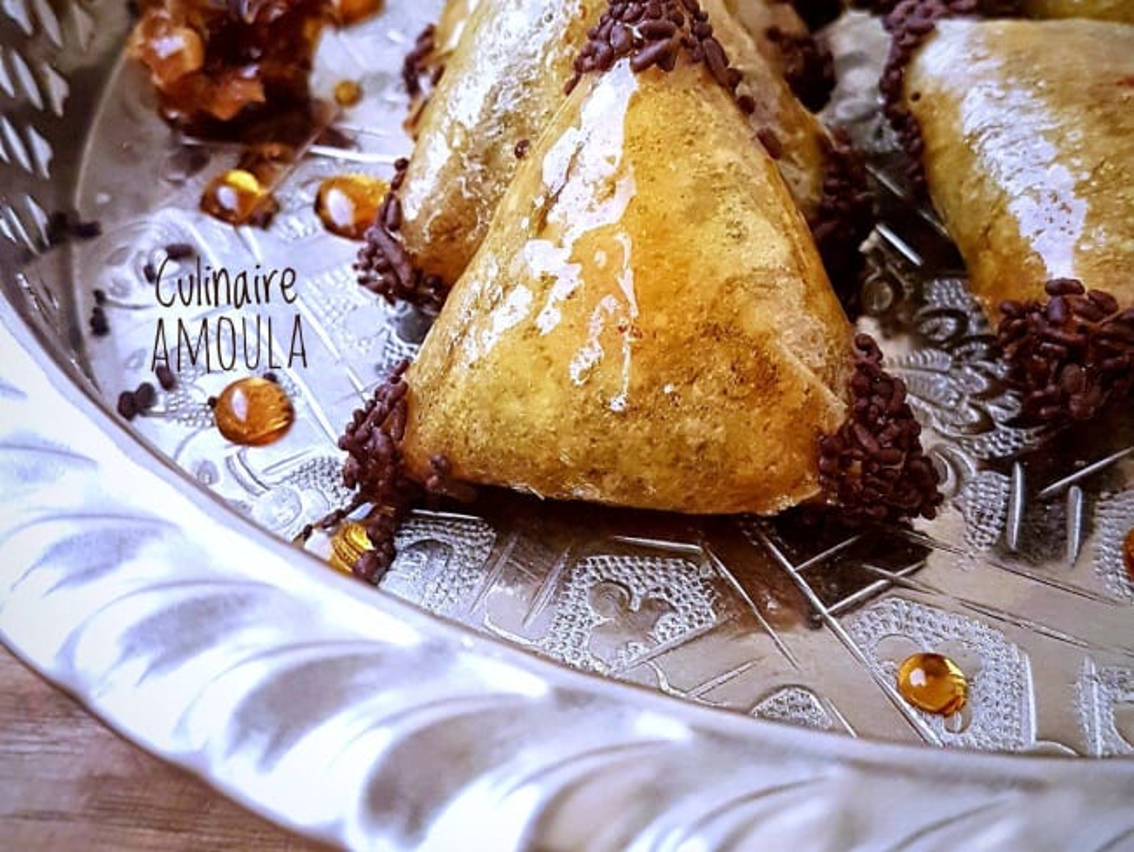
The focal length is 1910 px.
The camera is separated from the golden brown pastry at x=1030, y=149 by 229 mm.
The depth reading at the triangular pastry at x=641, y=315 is 205 mm.
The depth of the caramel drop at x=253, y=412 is 230 mm.
